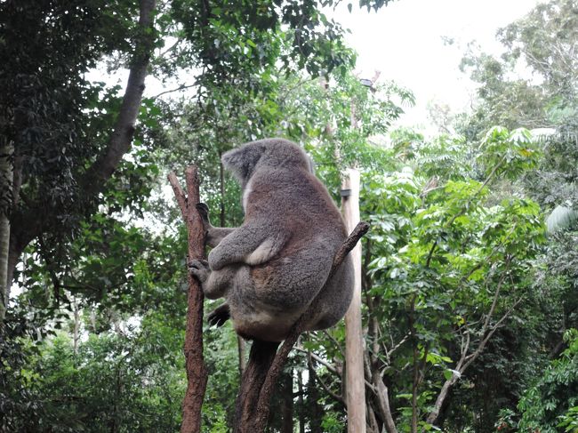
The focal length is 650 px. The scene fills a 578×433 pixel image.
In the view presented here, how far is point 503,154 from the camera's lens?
663cm

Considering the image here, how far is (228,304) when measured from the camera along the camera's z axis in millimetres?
3070

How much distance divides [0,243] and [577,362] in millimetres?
7347

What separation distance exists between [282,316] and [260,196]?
0.62 m

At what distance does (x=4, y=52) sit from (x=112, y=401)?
13.4ft

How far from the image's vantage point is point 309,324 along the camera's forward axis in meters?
3.11

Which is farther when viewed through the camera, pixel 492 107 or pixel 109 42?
pixel 492 107

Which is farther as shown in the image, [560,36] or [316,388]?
[560,36]

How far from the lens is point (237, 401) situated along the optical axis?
287 cm

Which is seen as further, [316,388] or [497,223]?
[316,388]

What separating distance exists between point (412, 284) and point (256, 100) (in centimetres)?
296

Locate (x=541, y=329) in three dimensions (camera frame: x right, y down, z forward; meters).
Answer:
(4.44, 1.99, 11.41)

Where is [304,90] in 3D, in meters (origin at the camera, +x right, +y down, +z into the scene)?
(0.20, -1.66, 8.50)

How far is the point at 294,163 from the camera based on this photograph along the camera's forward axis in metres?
3.49

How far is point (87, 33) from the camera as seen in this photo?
546 cm

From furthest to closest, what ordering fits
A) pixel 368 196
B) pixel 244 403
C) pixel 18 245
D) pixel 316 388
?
pixel 316 388, pixel 368 196, pixel 18 245, pixel 244 403

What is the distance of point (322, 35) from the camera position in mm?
6227

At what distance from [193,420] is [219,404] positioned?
637 cm

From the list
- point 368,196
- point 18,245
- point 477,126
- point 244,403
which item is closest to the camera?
point 244,403

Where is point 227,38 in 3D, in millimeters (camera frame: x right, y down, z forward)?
(-602, -1731, 6309)

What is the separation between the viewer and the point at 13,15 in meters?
4.98

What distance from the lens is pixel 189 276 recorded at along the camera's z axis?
3027mm

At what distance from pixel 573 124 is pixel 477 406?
510cm
